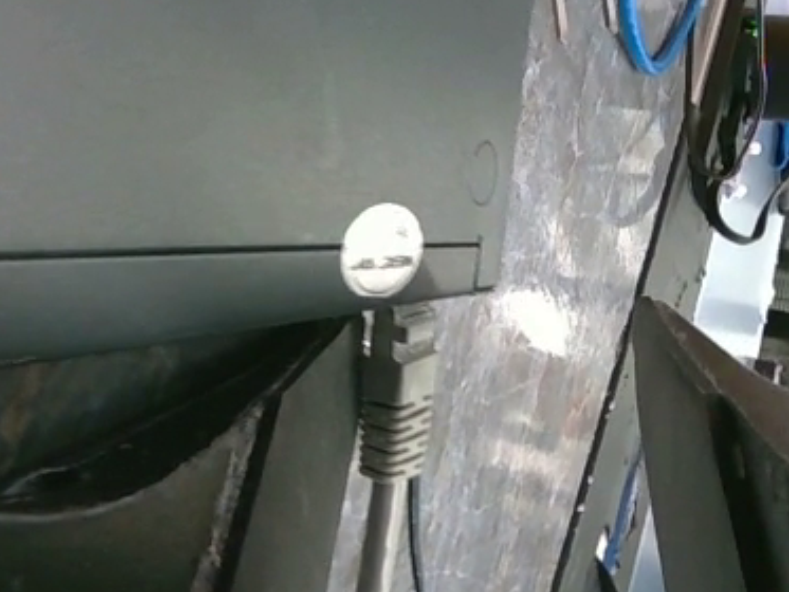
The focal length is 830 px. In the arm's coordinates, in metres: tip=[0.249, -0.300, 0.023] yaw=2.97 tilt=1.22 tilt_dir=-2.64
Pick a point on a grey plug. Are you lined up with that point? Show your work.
Grey plug: at (396, 387)
Going straight down, the gripper lands at: (487, 314)
Gap right in the picture ~ -0.017 m
Gap up in the picture ~ -0.009 m
Picture right, in the arm's axes = (cos(yaw), sin(yaw)) = (cos(2.97), sin(2.97)) = (-0.985, 0.171)
Picture up, in the arm's axes = (-sin(yaw), cos(yaw)) = (-0.171, -0.985)
Move = gap right * picture right + gap up * picture up = -0.017 * (-0.985, 0.171) + (-0.009) * (-0.171, -0.985) = (0.018, 0.006) m
Goal = tip + move = (0.249, -0.300) + (0.018, 0.006) = (0.267, -0.294) m
Distance to move = sqrt(0.018**2 + 0.006**2) = 0.019 m
Lined up (within 0.02 m)? 0.019 < 0.02, so yes
